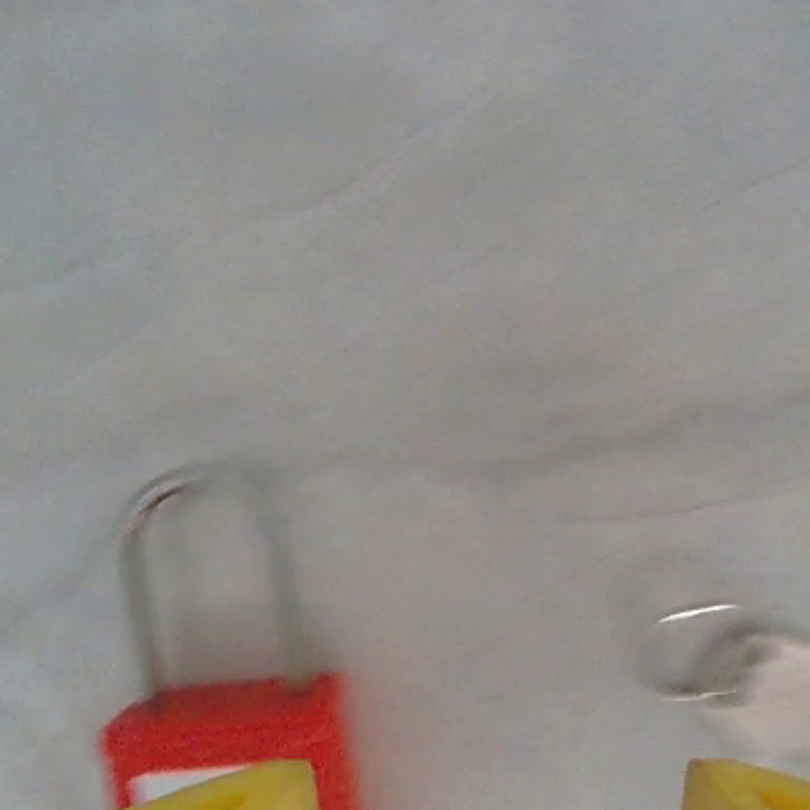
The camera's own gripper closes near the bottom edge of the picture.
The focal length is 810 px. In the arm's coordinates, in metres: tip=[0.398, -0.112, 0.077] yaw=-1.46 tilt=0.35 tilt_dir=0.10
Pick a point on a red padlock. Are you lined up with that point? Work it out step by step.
Red padlock: at (196, 732)
Going straight down, the gripper lands at: (497, 652)
Error right in the image ~ -0.050 m
Error up in the image ~ -0.008 m
Image right, in the arm's axes = (cos(yaw), sin(yaw)) = (cos(-1.46), sin(-1.46)) = (0.111, -0.994)
Image up, in the arm's axes = (-sin(yaw), cos(yaw)) = (0.994, 0.111)
Move = error right * image right + error up * image up = -0.050 * (0.111, -0.994) + (-0.008) * (0.994, 0.111) = (-0.014, 0.049) m
Target = tip + move = (0.398, -0.112) + (-0.014, 0.049) = (0.384, -0.063) m
Length of the move = sqrt((-0.014)**2 + 0.049**2) = 0.051 m
Lined up (within 0.02 m)? 0.051 >= 0.02, so no
